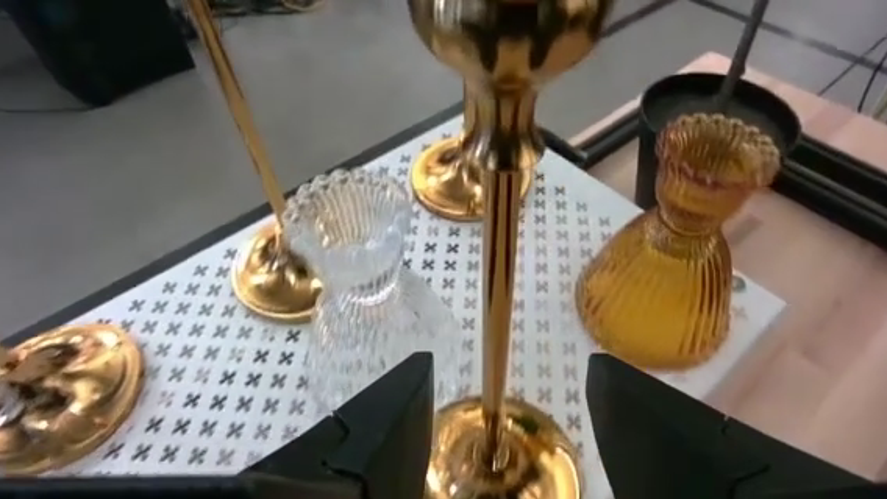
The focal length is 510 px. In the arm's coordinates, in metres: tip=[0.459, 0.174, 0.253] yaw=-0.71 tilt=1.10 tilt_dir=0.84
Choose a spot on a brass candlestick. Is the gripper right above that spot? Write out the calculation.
Brass candlestick: at (277, 286)
Where the gripper would land: (513, 373)
Offset right in the image ≈ -0.095 m
Offset up in the image ≈ 0.099 m
Image right, in the arm's axes = (cos(yaw), sin(yaw)) = (cos(-0.71), sin(-0.71)) = (0.758, -0.652)
Image up, in the arm's axes = (-sin(yaw), cos(yaw)) = (0.652, 0.758)
Move = offset right × image right + offset up × image up = -0.095 × (0.758, -0.652) + 0.099 × (0.652, 0.758) = (-0.007, 0.137) m
Target = tip + move = (0.459, 0.174) + (-0.007, 0.137) = (0.452, 0.311) m
Distance to move = √((-0.007)² + 0.137²) = 0.137 m
Lined up (within 0.02 m)? 0.137 ≥ 0.02, so no
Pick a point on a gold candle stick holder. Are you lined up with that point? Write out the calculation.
Gold candle stick holder: at (50, 403)
Where the gripper would land: (513, 373)
Offset right in the image ≈ -0.168 m
Offset up in the image ≈ 0.038 m, ignoring height (the point only appears below the landing spot because of the viewpoint)
Image right, in the arm's axes = (cos(yaw), sin(yaw)) = (cos(-0.71), sin(-0.71)) = (0.758, -0.652)
Image up, in the arm's axes = (-sin(yaw), cos(yaw)) = (0.652, 0.758)
Move = offset right × image right + offset up × image up = -0.168 × (0.758, -0.652) + 0.038 × (0.652, 0.758) = (-0.103, 0.138) m
Target = tip + move = (0.459, 0.174) + (-0.103, 0.138) = (0.356, 0.312) m
Distance to move = √((-0.103)² + 0.138²) = 0.172 m
Lined up (within 0.02 m)? 0.172 ≥ 0.02, so no
